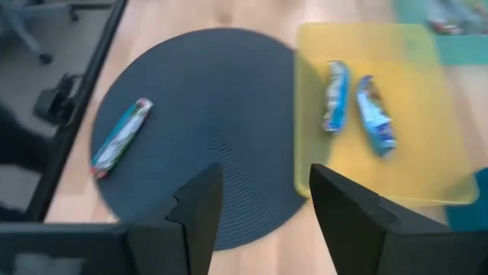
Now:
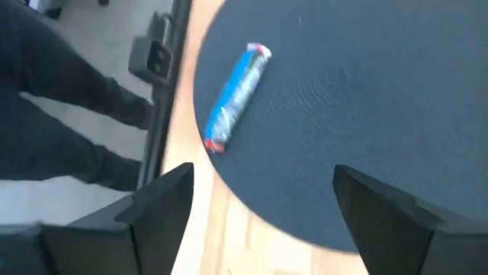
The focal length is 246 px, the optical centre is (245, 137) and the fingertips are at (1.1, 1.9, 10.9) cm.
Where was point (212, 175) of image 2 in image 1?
[95, 199]
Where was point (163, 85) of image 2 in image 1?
[65, 127]
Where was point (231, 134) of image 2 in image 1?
[116, 164]
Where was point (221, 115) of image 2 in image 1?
[107, 148]
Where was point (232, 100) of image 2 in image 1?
[117, 137]
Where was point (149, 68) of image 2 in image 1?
[51, 113]
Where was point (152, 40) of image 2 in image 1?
[57, 92]
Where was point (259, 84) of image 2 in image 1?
[141, 127]
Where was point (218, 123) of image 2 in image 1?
[104, 154]
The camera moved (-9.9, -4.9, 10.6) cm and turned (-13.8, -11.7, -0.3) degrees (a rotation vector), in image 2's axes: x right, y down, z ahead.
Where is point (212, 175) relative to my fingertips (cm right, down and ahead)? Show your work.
Match in image 1: (95, 199)
Lens distortion: small
With the camera's turn undone = (95, 199) rotated by (13.8, 11.7, 0.3) degrees = (160, 135)
Shift in x = 160 - 212 = -52 px
Pixels from centre = 160 - 245 = -85 px
Depth = (focal length * move right - pixels from centre * move ahead) / shift = (246 * (-9.9) - (-85) * 10.6) / (-52) = (-2435.4 - (-901)) / (-52) = -1534.4 / (-52) = 29.5 cm
Right of the camera = (x - centre x) * depth / focal length = (212 - 245) * 29.5 / 246 = -4.0 cm
Down from the camera = (y - centre y) * depth / focal length = (175 - 137) * 29.5 / 246 = 4.6 cm
Offset = (right, down, depth) - fingertips = (-4.0, 4.6, 29.5) - (1.1, 1.9, 10.9) = (-5.1, 2.7, 18.6) cm
Would closing now pinch that exact spot? no
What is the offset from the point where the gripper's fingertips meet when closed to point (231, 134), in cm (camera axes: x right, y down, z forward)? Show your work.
Match in image 1: (116, 164)
Lens distortion: small
With the camera's turn undone = (116, 164) rotated by (13.8, 11.7, 0.3) degrees = (174, 104)
Shift in x = 174 - 231 = -57 px
Pixels from centre = 174 - 245 = -71 px
Depth = (focal length * move right - pixels from centre * move ahead) / shift = (246 * (-9.9) - (-71) * 10.6) / (-57) = (-2435.4 - (-752.6)) / (-57) = -1682.8 / (-57) = 29.5 cm
Right of the camera = (x - centre x) * depth / focal length = (231 - 245) * 29.5 / 246 = -1.7 cm
Down from the camera = (y - centre y) * depth / focal length = (134 - 137) * 29.5 / 246 = -0.4 cm
Offset = (right, down, depth) - fingertips = (-1.7, -0.4, 29.5) - (1.1, 1.9, 10.9) = (-2.8, -2.3, 18.6) cm
Would closing now pinch that exact spot? no
